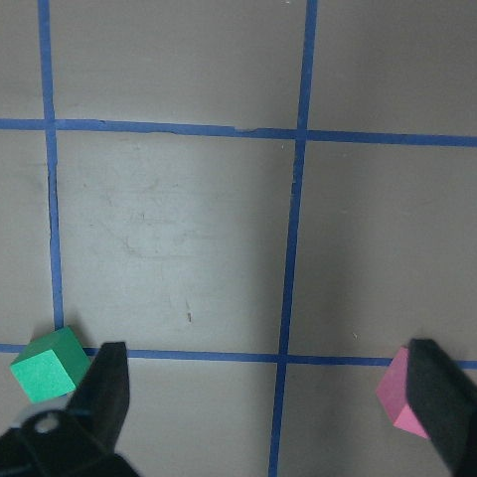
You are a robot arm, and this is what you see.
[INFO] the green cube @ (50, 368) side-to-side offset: Left 19 cm.
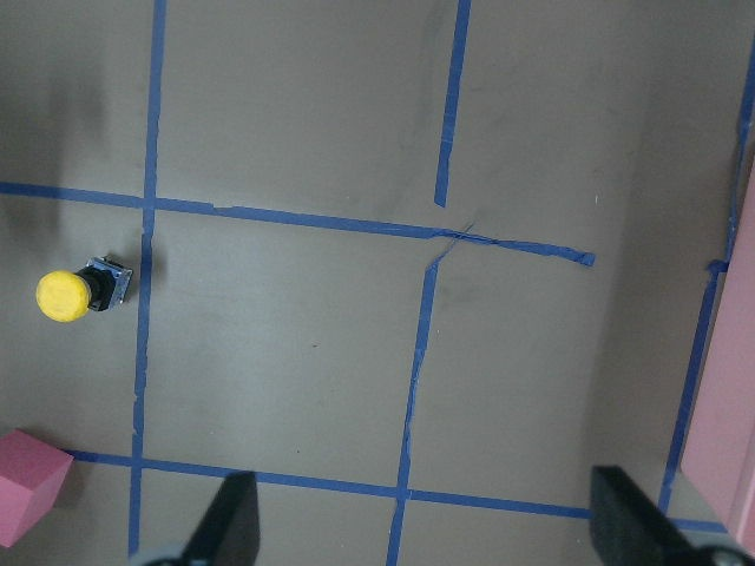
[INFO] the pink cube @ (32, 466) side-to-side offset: Left 31 cm.
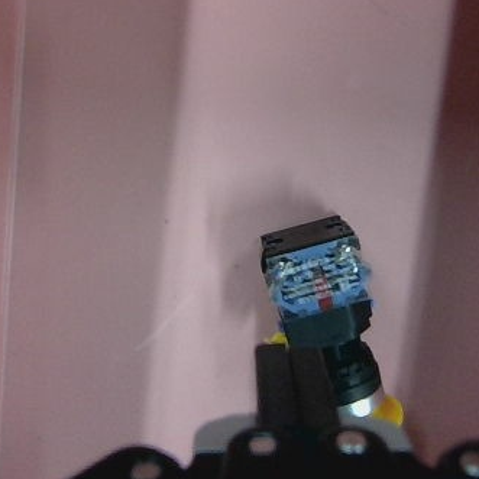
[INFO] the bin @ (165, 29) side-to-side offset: Left 4 cm.
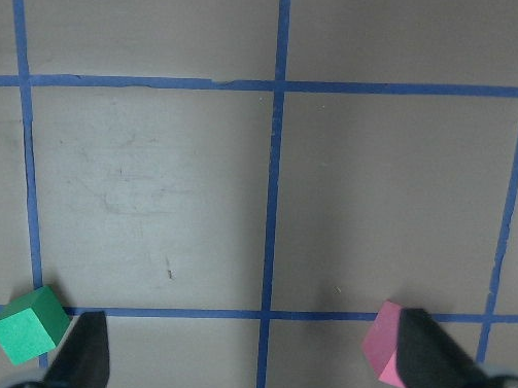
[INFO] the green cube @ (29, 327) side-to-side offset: Left 20 cm.
